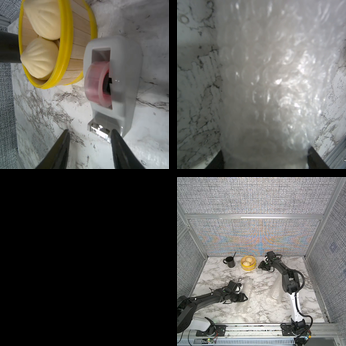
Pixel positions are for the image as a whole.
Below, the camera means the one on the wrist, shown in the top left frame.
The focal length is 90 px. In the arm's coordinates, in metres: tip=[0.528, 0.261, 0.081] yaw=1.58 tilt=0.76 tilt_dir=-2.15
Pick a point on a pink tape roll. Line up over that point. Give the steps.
Pink tape roll: pixel (96, 83)
Where the gripper would land: (104, 125)
Offset right in the picture: about 0.003 m
Offset up in the picture: about 0.050 m
Picture right, in the arm's axes = (cos(yaw), sin(yaw)) = (cos(1.58), sin(1.58)) = (-0.009, 1.000)
Picture up, in the arm's axes = (-sin(yaw), cos(yaw)) = (-1.000, -0.009)
Move = offset right * picture right + offset up * picture up = 0.003 * (-0.009, 1.000) + 0.050 * (-1.000, -0.009) = (-0.050, 0.003) m
Target = tip + move = (0.528, 0.261) + (-0.050, 0.003) = (0.478, 0.264) m
Length of the move = sqrt((-0.050)^2 + 0.003^2) = 0.050 m
Already lined up (within 0.02 m)? 0.050 >= 0.02, so no
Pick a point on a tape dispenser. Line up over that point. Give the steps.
Tape dispenser: pixel (127, 73)
Where the gripper would land: (104, 125)
Offset right in the picture: about 0.026 m
Offset up in the picture: about 0.060 m
Picture right, in the arm's axes = (cos(yaw), sin(yaw)) = (cos(1.58), sin(1.58)) = (-0.009, 1.000)
Picture up, in the arm's axes = (-sin(yaw), cos(yaw)) = (-1.000, -0.009)
Move = offset right * picture right + offset up * picture up = 0.026 * (-0.009, 1.000) + 0.060 * (-1.000, -0.009) = (-0.060, 0.025) m
Target = tip + move = (0.528, 0.261) + (-0.060, 0.025) = (0.468, 0.286) m
Length of the move = sqrt((-0.060)^2 + 0.025^2) = 0.065 m
Already lined up (within 0.02 m)? 0.065 >= 0.02, so no
